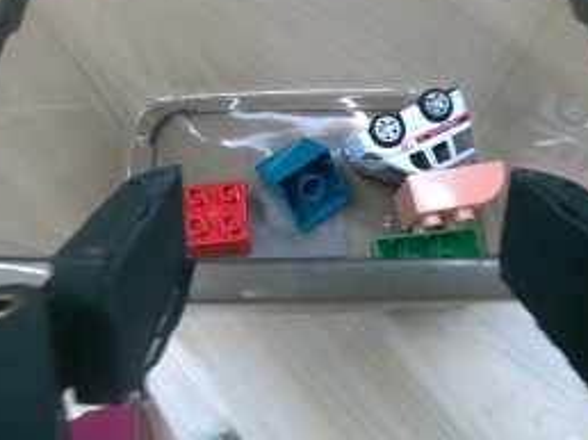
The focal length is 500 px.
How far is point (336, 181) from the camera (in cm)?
24.9
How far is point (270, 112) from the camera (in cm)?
29.2
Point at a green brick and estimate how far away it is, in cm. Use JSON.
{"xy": [427, 245], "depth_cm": 22.6}
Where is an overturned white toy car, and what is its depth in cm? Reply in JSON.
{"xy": [411, 137], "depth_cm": 23.5}
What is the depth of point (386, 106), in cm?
29.1
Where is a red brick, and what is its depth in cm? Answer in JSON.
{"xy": [217, 215], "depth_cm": 24.1}
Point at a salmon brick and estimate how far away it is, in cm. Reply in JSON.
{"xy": [447, 197], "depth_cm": 22.9}
